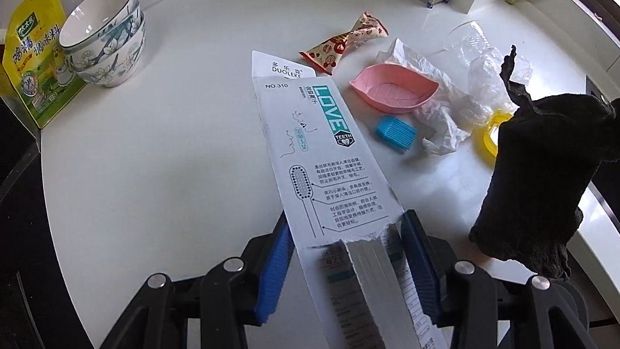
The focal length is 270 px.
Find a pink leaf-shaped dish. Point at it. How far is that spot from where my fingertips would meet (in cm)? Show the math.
Where the fingertips would meet: at (348, 217), depth ≈ 13.1 cm
Pink leaf-shaped dish: at (393, 86), depth ≈ 30.2 cm
Ahead = object depth - fingertip depth = 30.2 - 13.1 = 17.1 cm
Right of the fingertips ≈ 5.1 cm
Down from the fingertips ≈ -10.6 cm
Total distance = √(ahead² + right² + down²) = √(17.1² + 5.1² + (-10.6)²) = 20.8 cm
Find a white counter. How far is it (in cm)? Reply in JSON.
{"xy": [174, 160], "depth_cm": 21.4}
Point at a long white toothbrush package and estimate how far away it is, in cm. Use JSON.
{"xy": [314, 134], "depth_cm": 14.2}
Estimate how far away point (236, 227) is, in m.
0.197
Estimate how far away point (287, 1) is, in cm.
37.3
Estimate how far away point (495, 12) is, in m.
0.523
